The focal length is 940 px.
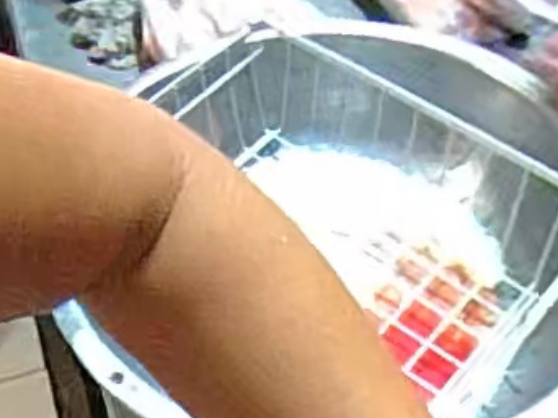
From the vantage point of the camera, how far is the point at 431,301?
816 millimetres

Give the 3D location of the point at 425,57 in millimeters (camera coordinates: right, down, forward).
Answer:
(133, -138, 865)

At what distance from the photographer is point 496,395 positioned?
0.762m

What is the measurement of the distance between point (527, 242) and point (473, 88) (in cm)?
14.7

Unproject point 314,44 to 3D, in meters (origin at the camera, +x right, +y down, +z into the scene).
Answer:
(0.031, -0.147, 0.839)

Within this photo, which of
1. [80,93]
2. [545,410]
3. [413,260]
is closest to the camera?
[80,93]

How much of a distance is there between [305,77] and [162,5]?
25.7cm

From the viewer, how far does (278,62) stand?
33.91 inches

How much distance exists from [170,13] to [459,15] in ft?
1.044

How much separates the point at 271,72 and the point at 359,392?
56.6 cm

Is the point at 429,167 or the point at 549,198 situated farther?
the point at 429,167

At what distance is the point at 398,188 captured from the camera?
3.026 ft

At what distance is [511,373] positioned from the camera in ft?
2.509

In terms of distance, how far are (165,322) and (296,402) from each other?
54 millimetres

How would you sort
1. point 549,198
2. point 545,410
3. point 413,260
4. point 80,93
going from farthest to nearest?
point 413,260
point 549,198
point 545,410
point 80,93

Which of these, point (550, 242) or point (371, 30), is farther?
point (371, 30)

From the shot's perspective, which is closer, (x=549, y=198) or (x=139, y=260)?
(x=139, y=260)

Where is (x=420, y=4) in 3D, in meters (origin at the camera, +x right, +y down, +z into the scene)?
(0.159, -0.231, 1.063)

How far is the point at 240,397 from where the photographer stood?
340 mm

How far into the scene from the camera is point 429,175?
0.899 m

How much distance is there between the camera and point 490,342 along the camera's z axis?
0.789 m

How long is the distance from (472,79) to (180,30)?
33.4 centimetres

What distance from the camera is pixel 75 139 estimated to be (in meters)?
0.326
